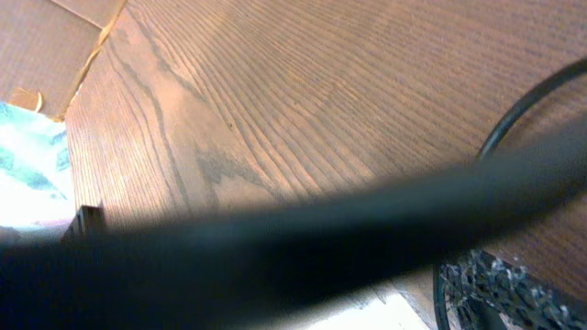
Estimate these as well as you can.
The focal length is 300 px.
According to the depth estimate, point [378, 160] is 16.4 centimetres from the camera.
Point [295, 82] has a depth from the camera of 22.0 centimetres.
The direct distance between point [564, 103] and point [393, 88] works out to 7.4 centimetres.
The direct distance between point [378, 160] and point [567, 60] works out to 8.9 centimetres.
